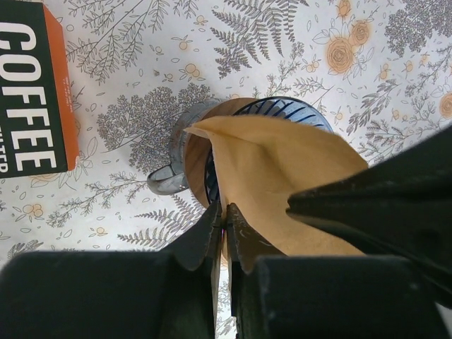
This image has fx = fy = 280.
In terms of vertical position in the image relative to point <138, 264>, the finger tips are further up.
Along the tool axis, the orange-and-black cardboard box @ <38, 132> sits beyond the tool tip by 8.1 centimeters.
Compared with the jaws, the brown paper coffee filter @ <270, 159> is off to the right.
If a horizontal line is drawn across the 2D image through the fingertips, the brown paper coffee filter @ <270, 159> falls above it.
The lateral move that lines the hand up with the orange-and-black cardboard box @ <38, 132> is 14.8 centimeters left.
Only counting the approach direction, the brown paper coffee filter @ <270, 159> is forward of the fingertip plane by 3.8 centimeters.
